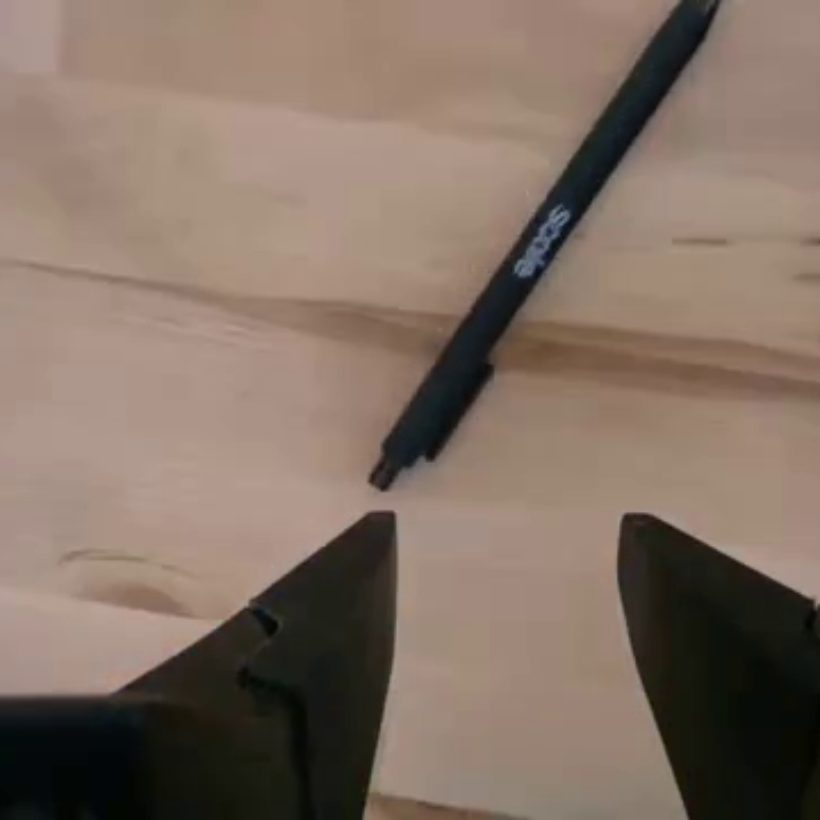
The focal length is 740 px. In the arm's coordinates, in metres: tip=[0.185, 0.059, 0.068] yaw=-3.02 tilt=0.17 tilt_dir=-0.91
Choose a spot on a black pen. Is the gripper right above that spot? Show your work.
Black pen: pixel (538, 242)
Spot straight below the gripper: (517, 417)
Gap right in the picture ≈ 0.003 m
Gap up in the picture ≈ 0.045 m
Picture right, in the arm's axes = (cos(yaw), sin(yaw)) = (cos(-3.02), sin(-3.02)) = (-0.993, -0.121)
Picture up, in the arm's axes = (-sin(yaw), cos(yaw)) = (0.121, -0.993)
Move = gap right · picture right + gap up · picture up = 0.003 · (-0.993, -0.121) + 0.045 · (0.121, -0.993) = (0.002, -0.045) m
Target = tip + move = (0.185, 0.059) + (0.002, -0.045) = (0.187, 0.014) m
Distance to move = √(0.002² + (-0.045)²) = 0.045 m
Lined up (within 0.02 m)? 0.045 ≥ 0.02, so no
